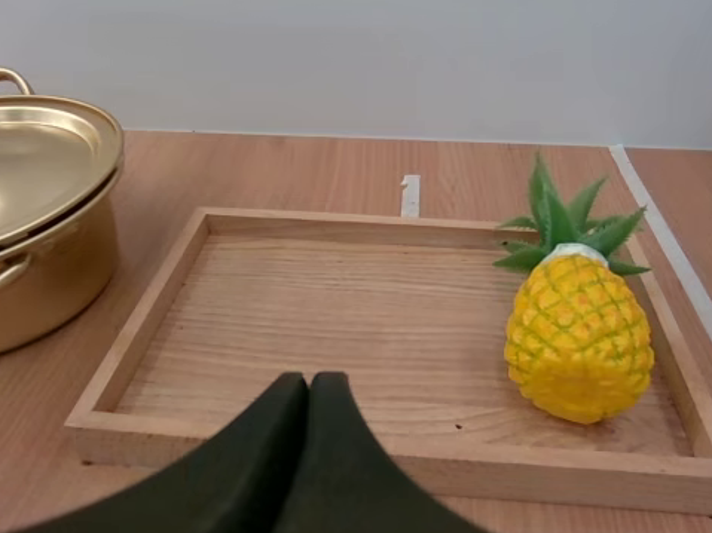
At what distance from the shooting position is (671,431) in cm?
24.0

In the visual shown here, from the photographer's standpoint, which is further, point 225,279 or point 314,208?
point 314,208

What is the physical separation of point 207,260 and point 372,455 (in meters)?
0.271

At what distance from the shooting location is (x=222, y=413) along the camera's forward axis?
0.836 feet

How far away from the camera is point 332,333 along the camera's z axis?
291 millimetres

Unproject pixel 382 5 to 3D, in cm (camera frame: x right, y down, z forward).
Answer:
(1.9, -18.8, 40.4)

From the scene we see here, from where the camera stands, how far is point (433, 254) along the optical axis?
1.105ft

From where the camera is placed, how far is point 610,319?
212 millimetres

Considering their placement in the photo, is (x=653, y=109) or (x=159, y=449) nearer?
(x=159, y=449)

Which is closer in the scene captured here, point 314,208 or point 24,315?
point 24,315

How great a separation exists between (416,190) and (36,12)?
0.322 m

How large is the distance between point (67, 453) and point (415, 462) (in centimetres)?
14.8

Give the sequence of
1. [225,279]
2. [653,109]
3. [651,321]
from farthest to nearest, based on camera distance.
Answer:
[653,109] > [225,279] > [651,321]

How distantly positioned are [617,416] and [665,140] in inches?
11.46

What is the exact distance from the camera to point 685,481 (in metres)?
0.210

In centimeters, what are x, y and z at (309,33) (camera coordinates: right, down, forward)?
(-3.4, -17.4, 42.4)

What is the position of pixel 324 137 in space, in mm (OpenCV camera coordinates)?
(-26, -108, 476)

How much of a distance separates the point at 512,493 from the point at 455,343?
3.07 inches

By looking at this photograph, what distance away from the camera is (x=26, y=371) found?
28.7cm

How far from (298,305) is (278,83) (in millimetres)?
223

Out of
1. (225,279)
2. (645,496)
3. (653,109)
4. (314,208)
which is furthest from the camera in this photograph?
(653,109)

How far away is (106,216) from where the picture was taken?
1.021 ft

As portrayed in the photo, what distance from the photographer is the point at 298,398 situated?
10.3 cm
